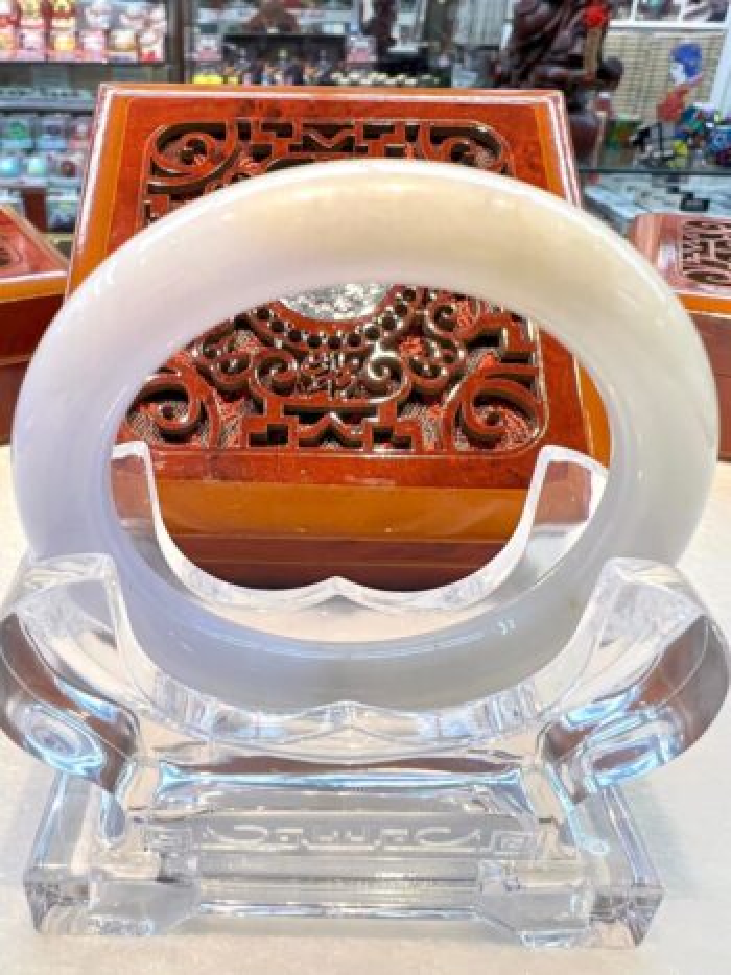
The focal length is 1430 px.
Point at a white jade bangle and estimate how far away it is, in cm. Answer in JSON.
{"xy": [370, 249], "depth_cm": 13.9}
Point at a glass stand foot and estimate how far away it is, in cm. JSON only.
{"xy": [345, 859], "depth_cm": 15.8}
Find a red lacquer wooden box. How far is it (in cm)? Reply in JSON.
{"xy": [326, 416], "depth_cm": 21.2}
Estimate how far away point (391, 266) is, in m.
0.14
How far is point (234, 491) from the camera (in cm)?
20.2
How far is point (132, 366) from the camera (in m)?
0.14
